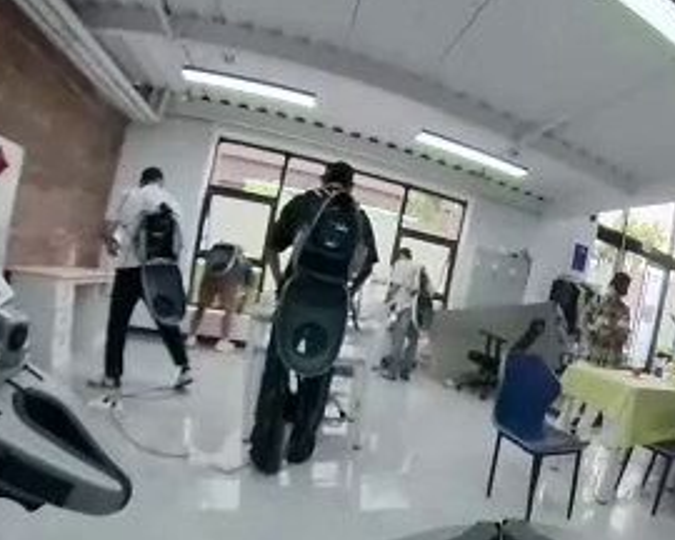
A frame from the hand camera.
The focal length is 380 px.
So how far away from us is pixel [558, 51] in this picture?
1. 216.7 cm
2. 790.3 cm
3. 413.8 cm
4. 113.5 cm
1
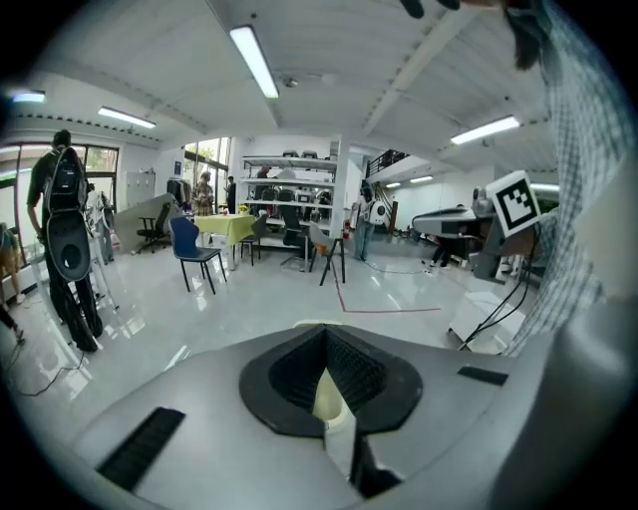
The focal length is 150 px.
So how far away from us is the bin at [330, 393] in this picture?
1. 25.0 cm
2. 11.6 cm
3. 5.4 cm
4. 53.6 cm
4
